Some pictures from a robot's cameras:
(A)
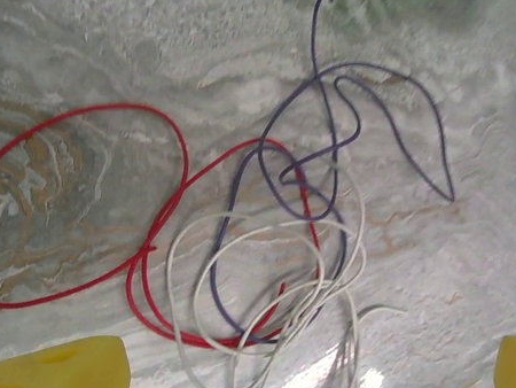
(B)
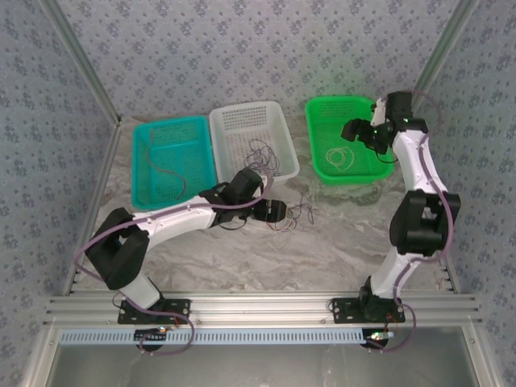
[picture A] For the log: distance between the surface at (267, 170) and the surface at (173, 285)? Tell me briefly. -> That's roughly 6 centimeters.
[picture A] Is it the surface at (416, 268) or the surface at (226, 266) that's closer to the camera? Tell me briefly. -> The surface at (226, 266) is the nearer one.
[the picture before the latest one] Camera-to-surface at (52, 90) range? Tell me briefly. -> I'd say 18 centimeters.
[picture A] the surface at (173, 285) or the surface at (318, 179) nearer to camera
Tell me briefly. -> That's the surface at (173, 285).
